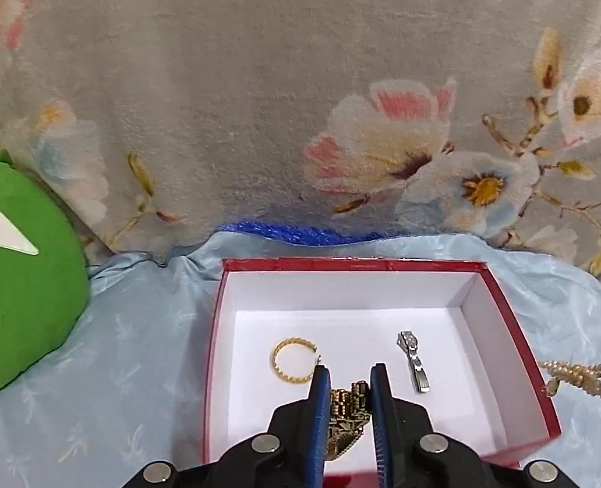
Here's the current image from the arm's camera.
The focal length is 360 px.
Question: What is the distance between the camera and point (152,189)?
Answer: About 454 mm

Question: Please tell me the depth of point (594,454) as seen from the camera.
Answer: About 278 mm

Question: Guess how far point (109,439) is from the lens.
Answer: About 305 mm

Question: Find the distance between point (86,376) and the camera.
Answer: About 361 mm

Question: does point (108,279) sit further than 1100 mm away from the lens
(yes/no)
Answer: No

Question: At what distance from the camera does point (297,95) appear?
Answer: About 380 mm

